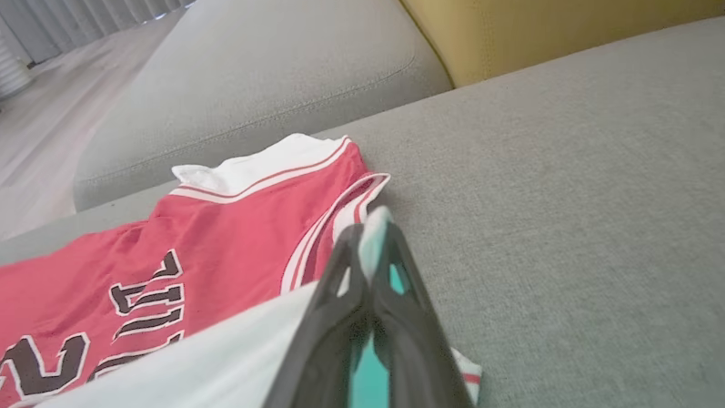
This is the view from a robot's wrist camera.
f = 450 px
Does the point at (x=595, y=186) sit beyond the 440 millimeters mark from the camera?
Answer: no
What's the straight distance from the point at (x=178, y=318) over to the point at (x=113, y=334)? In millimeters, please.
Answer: Going straight from the point at (x=178, y=318) to the point at (x=113, y=334) covers 57 millimeters.
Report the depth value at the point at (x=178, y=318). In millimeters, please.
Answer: Along the camera's viewing axis, the point at (x=178, y=318) is 248 millimeters out.
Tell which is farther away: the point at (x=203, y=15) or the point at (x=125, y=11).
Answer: As for the point at (x=203, y=15) and the point at (x=125, y=11), the farther away is the point at (x=125, y=11).
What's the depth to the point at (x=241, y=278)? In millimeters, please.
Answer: From where the picture was taken, the point at (x=241, y=278) is about 272 millimeters away.
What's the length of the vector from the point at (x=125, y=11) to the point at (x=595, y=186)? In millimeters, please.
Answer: Straight-line distance, the point at (x=125, y=11) to the point at (x=595, y=186): 4012 millimeters.
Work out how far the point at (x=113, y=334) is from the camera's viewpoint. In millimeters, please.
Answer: In camera coordinates, the point at (x=113, y=334) has a depth of 271 millimeters.
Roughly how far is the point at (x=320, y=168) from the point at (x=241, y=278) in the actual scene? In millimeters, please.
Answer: Taking depth into account, the point at (x=320, y=168) and the point at (x=241, y=278) are 103 millimeters apart.
